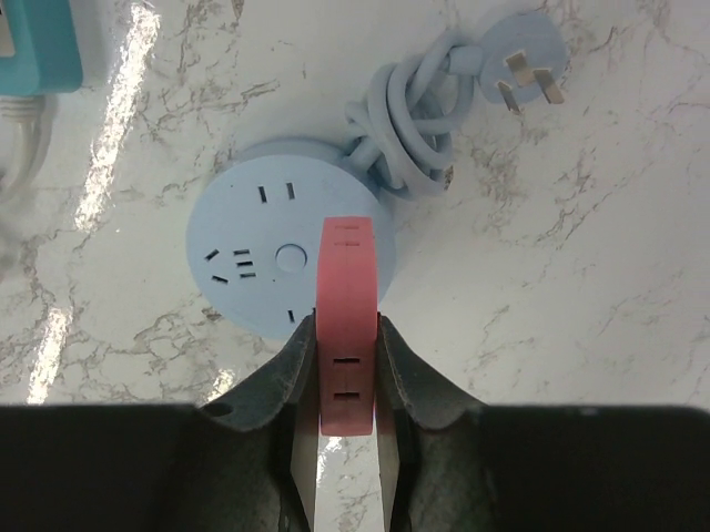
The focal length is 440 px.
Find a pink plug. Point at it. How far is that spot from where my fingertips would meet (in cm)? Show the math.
Where the fingertips would meet: at (347, 327), depth ≈ 14.9 cm
Pink plug: at (346, 288), depth ≈ 11.8 cm
Forward = object depth − fingertip depth = 11.8 − 14.9 = -3.1 cm
Right of the fingertips ≈ 0.0 cm
Down from the fingertips ≈ -1.5 cm
Straight-line distance = √(forward² + right² + down²) = √((-3.1)² + 0.0² + (-1.5)²) = 3.4 cm
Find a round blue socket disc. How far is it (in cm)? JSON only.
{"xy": [250, 261], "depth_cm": 20.8}
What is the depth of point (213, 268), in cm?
21.0
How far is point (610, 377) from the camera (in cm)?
29.3
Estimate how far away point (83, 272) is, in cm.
23.8
